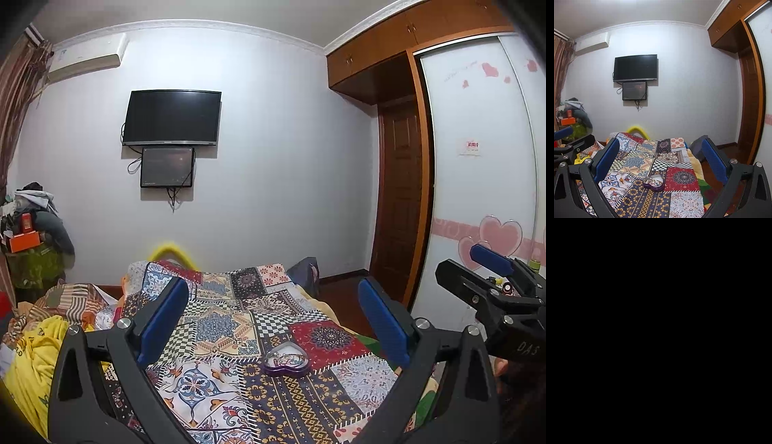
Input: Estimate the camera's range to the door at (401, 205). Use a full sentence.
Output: Along the camera's viewing axis, the door at (401, 205) is 1.80 metres out.
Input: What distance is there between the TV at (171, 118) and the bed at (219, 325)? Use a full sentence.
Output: The segment joining the TV at (171, 118) and the bed at (219, 325) has a length of 1.39 metres.
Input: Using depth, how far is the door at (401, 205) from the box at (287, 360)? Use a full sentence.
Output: The straight-line distance between the door at (401, 205) and the box at (287, 360) is 1.94 metres.
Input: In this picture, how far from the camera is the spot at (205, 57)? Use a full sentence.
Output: Looking through the camera, the spot at (205, 57) is about 1.31 metres away.
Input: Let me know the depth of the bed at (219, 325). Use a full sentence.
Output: The distance between the camera and the bed at (219, 325) comes out to 0.52 metres.
